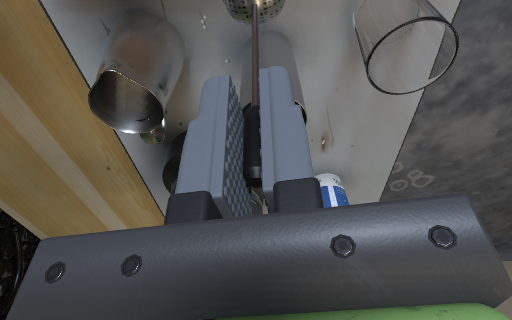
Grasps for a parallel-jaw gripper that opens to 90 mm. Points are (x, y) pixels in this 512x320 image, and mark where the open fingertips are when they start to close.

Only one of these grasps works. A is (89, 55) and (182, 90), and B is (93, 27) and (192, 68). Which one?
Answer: A

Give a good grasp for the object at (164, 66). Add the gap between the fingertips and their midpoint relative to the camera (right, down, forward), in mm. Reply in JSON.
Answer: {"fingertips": [[95, 50], [181, 84]], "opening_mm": 82, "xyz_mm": [-112, -89, 316]}

